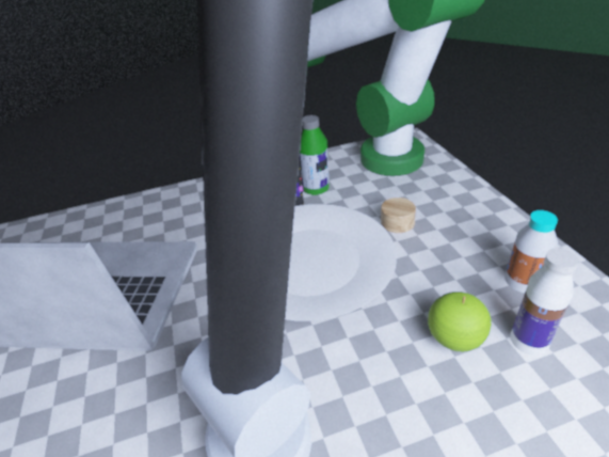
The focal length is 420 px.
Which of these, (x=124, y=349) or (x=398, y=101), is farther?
(x=398, y=101)

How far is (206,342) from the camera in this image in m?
0.391

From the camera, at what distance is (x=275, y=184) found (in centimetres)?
26.2

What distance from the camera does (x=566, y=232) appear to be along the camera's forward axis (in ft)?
5.588

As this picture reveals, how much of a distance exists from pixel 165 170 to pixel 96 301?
2013mm

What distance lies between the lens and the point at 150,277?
2.167 ft

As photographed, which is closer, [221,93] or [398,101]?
[221,93]

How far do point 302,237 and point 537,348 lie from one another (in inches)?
14.81

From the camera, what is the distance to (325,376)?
515 mm

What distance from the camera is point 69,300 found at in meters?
0.494

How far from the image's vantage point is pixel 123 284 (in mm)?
654

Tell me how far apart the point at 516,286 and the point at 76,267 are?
55.9 cm

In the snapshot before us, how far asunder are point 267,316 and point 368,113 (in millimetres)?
593

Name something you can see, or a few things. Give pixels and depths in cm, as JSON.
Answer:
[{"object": "laptop", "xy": [73, 293], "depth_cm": 48.3}, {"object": "cylinder", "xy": [398, 215], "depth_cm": 69.3}, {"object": "bottle", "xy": [530, 249], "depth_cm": 54.4}]

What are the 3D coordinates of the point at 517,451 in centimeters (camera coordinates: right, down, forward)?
(21.7, 22.7, 43.0)

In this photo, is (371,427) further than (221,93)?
Yes

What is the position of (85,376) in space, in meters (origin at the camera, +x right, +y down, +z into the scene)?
(-0.281, 0.190, 0.544)

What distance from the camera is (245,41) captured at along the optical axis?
0.215 metres
